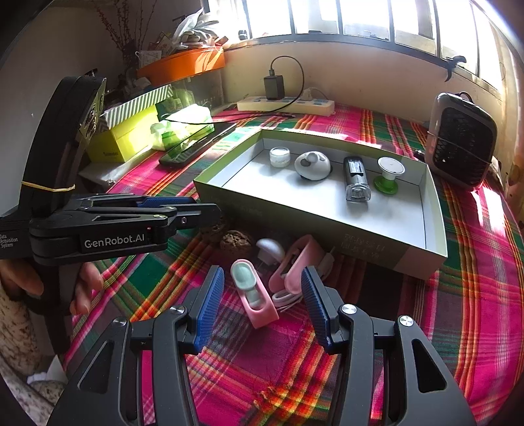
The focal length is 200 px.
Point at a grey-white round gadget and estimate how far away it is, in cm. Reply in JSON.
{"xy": [312, 166], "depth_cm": 22.5}
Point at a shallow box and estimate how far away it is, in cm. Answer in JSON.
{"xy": [422, 262], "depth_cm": 11.5}
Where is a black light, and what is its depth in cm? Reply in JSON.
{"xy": [356, 179], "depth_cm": 19.2}
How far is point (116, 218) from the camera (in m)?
0.088
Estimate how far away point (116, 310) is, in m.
0.142
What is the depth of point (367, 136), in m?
0.313
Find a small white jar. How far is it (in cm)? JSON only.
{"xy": [279, 157], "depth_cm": 24.8}
